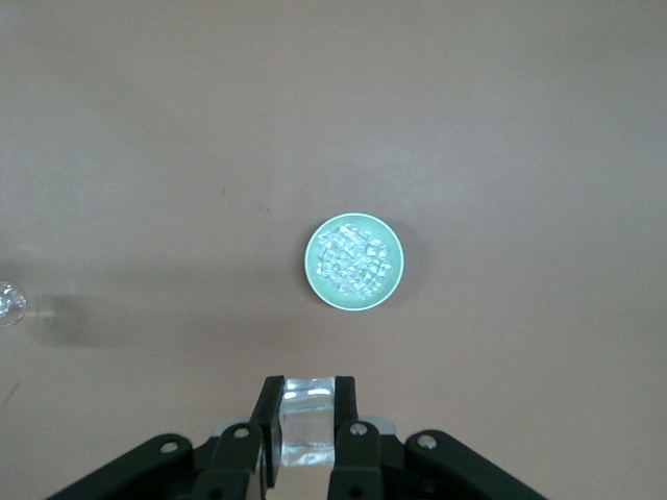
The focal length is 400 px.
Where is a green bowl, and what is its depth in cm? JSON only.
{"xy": [352, 250], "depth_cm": 58.1}
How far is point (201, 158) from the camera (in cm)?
58.8
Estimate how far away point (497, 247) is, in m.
0.602
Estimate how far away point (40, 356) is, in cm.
61.6
